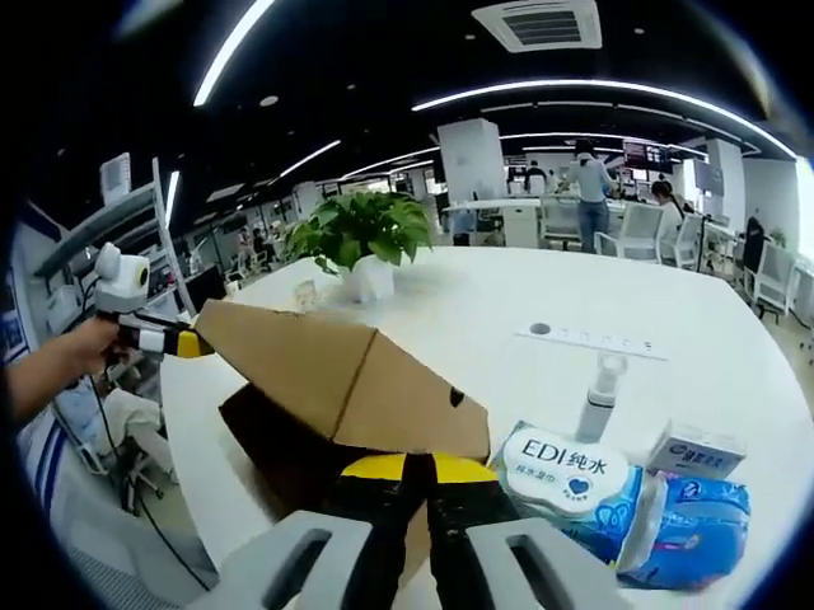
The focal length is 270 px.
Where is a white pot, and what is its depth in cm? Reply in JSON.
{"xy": [369, 282], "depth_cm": 69.5}
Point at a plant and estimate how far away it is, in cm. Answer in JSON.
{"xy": [351, 228], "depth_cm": 59.3}
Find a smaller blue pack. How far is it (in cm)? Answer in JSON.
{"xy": [566, 482], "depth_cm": 15.3}
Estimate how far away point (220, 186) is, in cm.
394.0
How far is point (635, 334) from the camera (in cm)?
37.9
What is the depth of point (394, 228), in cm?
64.4
